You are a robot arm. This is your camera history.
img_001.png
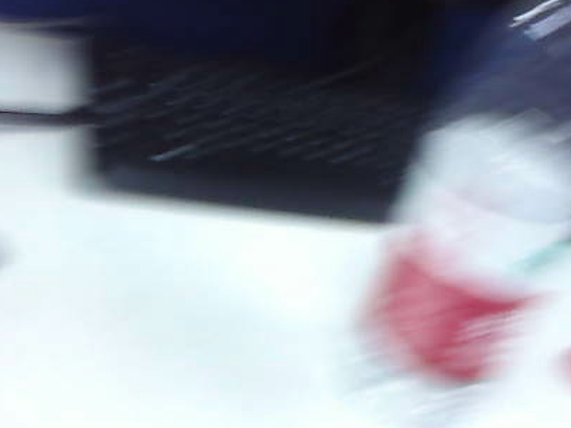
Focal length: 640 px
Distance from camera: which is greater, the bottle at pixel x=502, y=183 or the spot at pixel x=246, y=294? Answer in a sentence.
In this photo, of the bottle at pixel x=502, y=183 and the spot at pixel x=246, y=294, the more distant one is the spot at pixel x=246, y=294.
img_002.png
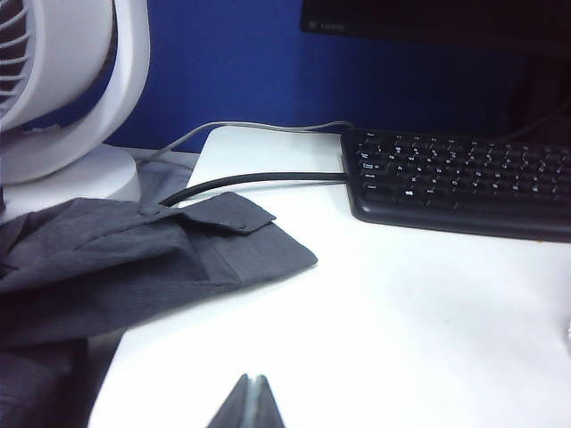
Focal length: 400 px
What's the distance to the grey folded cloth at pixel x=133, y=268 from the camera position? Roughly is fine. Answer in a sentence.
The z-distance from the camera to the grey folded cloth at pixel x=133, y=268 is 8 inches.
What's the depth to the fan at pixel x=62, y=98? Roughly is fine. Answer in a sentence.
In camera coordinates, the fan at pixel x=62, y=98 has a depth of 12 inches.
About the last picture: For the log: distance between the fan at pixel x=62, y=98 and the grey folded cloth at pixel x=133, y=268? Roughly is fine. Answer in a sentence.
The actual distance between the fan at pixel x=62, y=98 and the grey folded cloth at pixel x=133, y=268 is close to 7 inches.
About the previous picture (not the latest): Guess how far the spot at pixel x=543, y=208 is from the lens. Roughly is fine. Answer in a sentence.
The camera is separated from the spot at pixel x=543, y=208 by 8 inches.
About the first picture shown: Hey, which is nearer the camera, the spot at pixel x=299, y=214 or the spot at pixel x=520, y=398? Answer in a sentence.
The spot at pixel x=299, y=214 and the spot at pixel x=520, y=398 differ in depth, and the closer of them is the spot at pixel x=520, y=398.
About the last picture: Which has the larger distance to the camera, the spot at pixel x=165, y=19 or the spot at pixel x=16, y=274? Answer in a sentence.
Between the spot at pixel x=16, y=274 and the spot at pixel x=165, y=19, the one that lies farther from the camera is the spot at pixel x=165, y=19.
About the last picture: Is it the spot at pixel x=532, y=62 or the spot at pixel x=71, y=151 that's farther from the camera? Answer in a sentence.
Out of the spot at pixel x=532, y=62 and the spot at pixel x=71, y=151, the one further from the camera is the spot at pixel x=532, y=62.
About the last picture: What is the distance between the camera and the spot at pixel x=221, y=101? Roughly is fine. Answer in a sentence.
Relative to the camera, the spot at pixel x=221, y=101 sits at a depth of 22 inches.
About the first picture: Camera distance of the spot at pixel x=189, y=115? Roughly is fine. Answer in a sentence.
The distance from the camera to the spot at pixel x=189, y=115 comes out to 16 inches.
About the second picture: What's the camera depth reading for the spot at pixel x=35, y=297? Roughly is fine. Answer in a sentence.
Looking through the camera, the spot at pixel x=35, y=297 is about 7 inches away.
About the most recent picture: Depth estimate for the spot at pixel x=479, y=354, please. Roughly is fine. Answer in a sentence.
Measured from the camera, the spot at pixel x=479, y=354 is 9 inches away.
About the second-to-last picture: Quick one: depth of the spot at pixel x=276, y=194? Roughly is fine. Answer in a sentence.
The estimated depth of the spot at pixel x=276, y=194 from the camera is 15 inches.
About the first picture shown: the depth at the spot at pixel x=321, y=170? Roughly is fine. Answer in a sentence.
The spot at pixel x=321, y=170 lies at roughly 16 inches from the camera.
